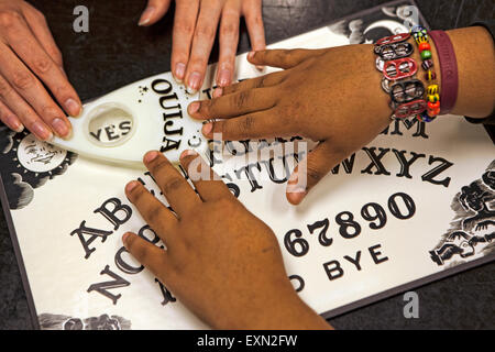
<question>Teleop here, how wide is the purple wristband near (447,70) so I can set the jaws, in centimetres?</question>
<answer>1</answer>
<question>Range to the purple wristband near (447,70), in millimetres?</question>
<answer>391</answer>
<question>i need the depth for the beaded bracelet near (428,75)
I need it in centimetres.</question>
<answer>39</answer>
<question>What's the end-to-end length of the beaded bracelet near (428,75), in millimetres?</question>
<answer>62</answer>
